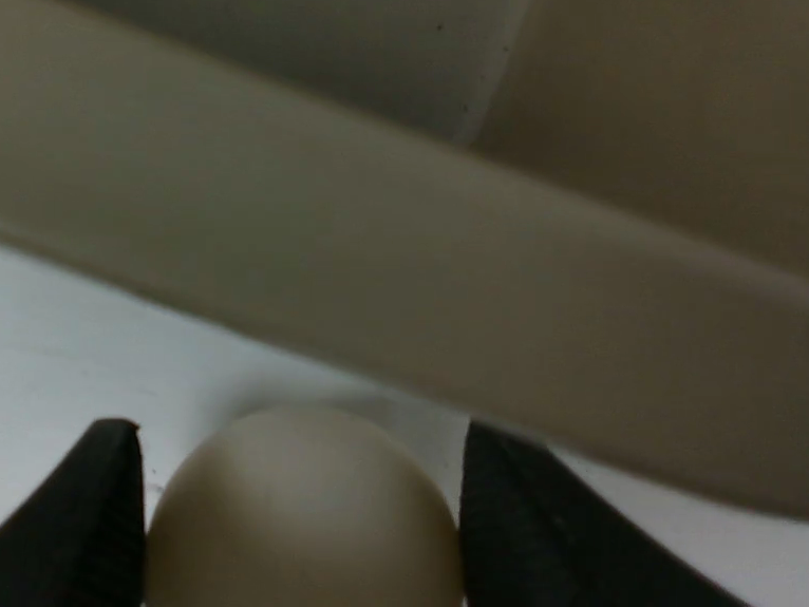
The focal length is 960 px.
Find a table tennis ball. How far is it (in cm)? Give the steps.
Position in the image: (302, 515)
Endpoints: (157, 507), (447, 507)
Span in pixels = 447 - 157 = 290 px
Real span ≈ 3.4 cm
Distance from the camera = focal length · real span / span in pixels = 960 · 3.4 / 290 = 11.3 cm
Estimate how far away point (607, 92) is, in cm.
14.8
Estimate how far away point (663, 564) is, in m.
0.082
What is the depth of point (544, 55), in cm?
15.0
